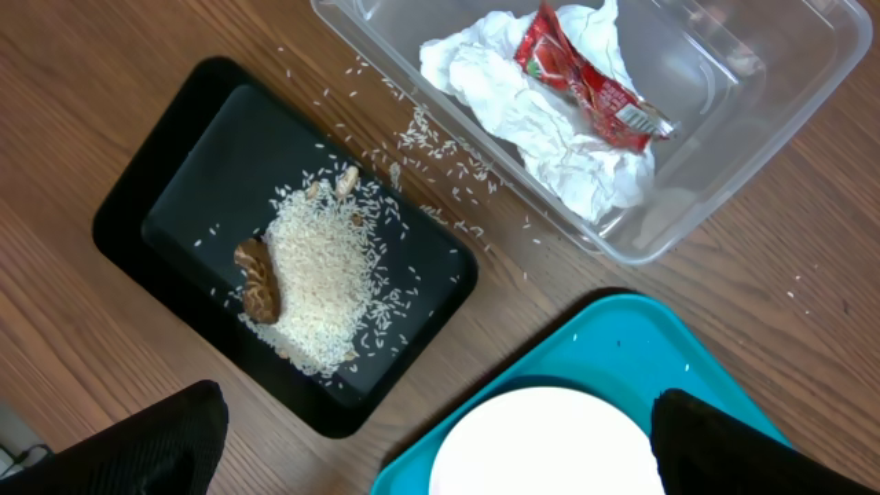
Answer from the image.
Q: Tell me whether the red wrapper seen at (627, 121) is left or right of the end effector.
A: Right
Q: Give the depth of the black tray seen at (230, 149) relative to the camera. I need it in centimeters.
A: 37.5 centimeters
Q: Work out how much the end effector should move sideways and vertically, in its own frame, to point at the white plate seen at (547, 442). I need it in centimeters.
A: Right 8.5 centimeters and down 22.7 centimeters
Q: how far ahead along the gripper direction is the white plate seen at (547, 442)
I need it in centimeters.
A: 18.5 centimeters
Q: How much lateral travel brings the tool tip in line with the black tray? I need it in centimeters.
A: Left 18.0 centimeters
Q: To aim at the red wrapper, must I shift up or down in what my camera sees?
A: Up
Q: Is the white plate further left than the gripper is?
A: No
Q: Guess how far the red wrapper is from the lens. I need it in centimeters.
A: 29.9 centimeters
